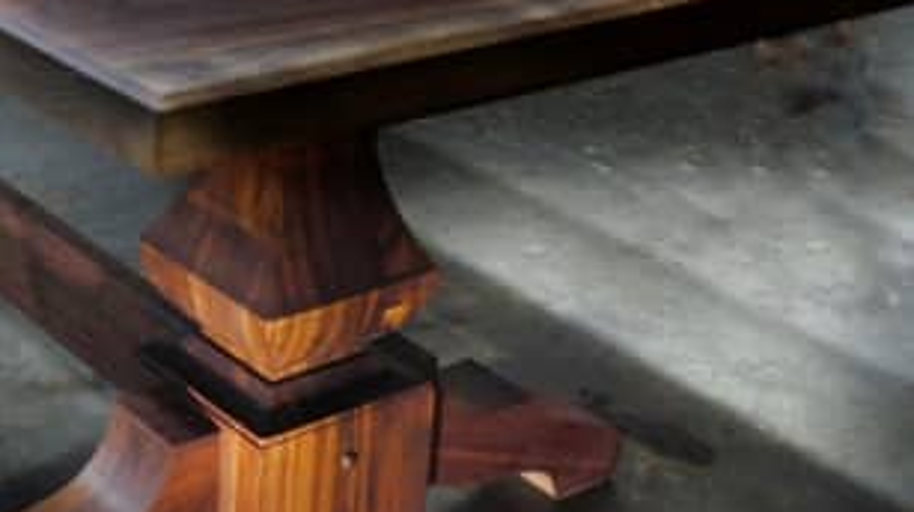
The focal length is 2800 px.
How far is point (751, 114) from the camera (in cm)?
663.8
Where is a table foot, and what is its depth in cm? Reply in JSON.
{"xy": [516, 436], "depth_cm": 494.2}
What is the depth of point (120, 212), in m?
6.054
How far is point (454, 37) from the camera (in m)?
3.977
